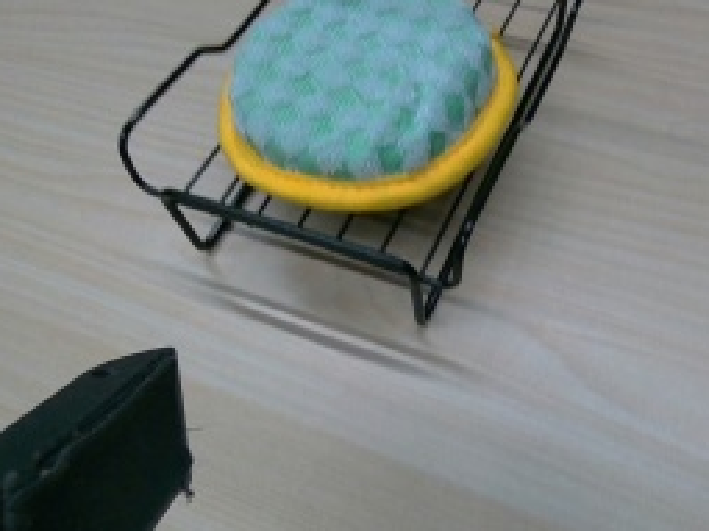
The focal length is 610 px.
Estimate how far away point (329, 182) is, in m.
0.215
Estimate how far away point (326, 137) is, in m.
0.214
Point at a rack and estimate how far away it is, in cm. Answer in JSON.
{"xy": [426, 248], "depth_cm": 26.8}
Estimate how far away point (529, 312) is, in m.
0.249
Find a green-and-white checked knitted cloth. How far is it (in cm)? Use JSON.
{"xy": [362, 84], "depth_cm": 22.4}
